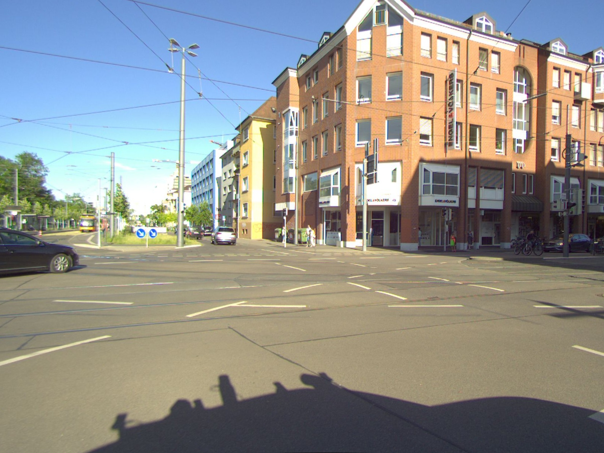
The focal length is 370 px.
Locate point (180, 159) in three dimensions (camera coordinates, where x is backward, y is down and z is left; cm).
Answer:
(-2830, -480, 897)

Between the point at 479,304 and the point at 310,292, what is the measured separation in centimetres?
354

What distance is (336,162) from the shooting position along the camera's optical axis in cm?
3113

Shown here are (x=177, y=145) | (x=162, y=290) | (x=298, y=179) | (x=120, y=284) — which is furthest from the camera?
(x=298, y=179)

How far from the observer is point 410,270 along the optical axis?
12.4 metres

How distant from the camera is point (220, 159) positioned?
7634 cm

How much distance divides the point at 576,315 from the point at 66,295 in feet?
32.5

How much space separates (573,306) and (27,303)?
10.4 metres

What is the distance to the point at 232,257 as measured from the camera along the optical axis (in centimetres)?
1693

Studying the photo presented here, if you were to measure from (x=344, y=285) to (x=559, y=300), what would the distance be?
464cm

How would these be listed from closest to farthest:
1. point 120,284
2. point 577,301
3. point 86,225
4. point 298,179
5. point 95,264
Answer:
1. point 577,301
2. point 120,284
3. point 95,264
4. point 298,179
5. point 86,225

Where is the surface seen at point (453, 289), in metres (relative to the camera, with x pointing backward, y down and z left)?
(-8.59, 1.44, -3.59)

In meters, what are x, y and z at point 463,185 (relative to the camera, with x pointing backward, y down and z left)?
(-29.26, -3.18, -13.06)

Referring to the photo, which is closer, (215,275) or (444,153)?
(215,275)

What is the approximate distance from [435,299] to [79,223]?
76.8 meters

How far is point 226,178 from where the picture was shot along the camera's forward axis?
70.8 metres

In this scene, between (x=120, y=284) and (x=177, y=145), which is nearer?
(x=120, y=284)

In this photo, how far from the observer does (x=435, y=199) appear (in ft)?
90.8

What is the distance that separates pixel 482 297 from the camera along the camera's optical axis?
7.58m

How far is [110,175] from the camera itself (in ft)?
124

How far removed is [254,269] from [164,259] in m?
5.07

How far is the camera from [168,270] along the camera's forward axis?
40.0 ft
